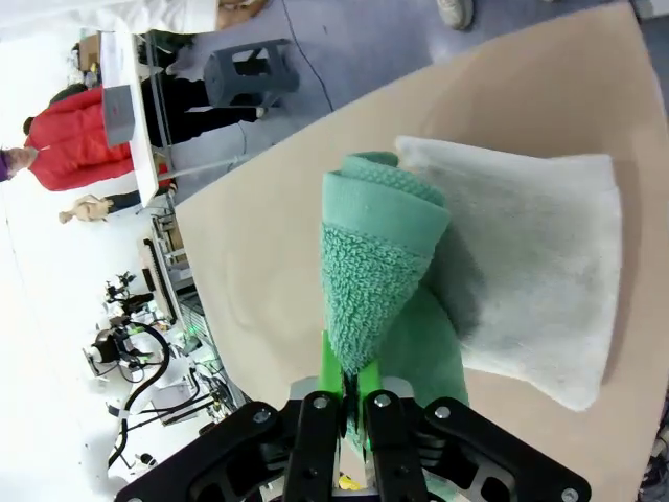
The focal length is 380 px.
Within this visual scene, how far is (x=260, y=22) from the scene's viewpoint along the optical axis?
6.532 ft

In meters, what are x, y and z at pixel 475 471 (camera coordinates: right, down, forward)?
(0.037, 0.056, 0.084)

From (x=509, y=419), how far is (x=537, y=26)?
1.030ft

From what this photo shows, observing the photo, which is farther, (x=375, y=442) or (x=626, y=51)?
(x=626, y=51)

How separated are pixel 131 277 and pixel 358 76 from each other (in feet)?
11.42

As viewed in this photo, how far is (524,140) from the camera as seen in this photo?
8.69 inches

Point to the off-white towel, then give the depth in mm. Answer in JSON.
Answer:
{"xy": [534, 272], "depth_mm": 209}

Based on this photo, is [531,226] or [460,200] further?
[460,200]

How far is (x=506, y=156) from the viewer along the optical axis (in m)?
0.19

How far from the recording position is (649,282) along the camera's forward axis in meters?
0.17

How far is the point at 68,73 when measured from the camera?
3.31m

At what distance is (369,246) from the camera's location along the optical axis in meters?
0.12

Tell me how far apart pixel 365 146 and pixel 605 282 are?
24.7 centimetres

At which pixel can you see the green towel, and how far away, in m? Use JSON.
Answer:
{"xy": [382, 263], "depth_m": 0.121}

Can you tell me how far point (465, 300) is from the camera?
0.867 feet

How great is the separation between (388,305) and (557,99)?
178 millimetres

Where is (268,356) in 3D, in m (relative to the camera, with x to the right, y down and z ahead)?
(-0.143, 0.205, 0.775)

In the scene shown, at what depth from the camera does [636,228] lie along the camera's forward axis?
0.568ft

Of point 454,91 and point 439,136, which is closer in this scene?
point 454,91
